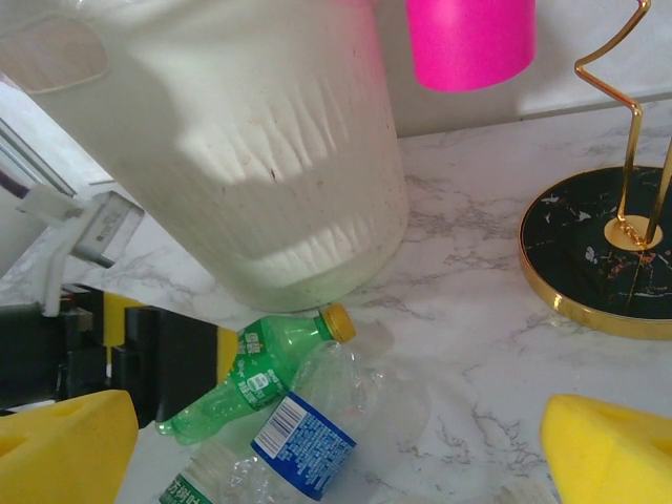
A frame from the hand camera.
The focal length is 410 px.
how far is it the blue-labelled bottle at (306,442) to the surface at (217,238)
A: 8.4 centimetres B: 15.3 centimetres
B
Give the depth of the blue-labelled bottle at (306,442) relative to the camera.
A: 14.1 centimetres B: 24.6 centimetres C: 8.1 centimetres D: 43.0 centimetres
B
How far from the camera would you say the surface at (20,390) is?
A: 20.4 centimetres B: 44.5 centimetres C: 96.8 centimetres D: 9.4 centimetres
A
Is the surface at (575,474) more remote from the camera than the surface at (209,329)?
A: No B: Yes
A
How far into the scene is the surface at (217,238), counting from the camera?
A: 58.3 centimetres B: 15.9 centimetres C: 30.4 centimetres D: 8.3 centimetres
C
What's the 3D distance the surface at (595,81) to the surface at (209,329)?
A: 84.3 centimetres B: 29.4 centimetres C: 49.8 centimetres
B
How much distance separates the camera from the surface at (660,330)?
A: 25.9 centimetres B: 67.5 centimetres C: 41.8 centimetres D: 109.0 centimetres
A
